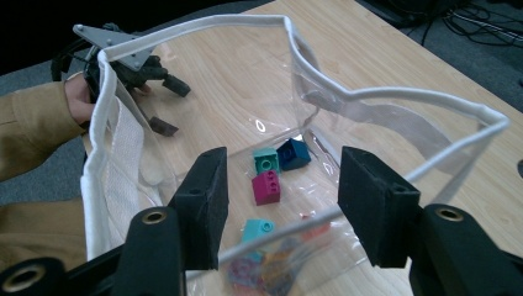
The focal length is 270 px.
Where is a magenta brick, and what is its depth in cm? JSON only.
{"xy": [265, 181], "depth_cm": 32.7}
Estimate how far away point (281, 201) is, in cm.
34.4
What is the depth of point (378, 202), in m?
0.08
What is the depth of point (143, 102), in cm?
43.4
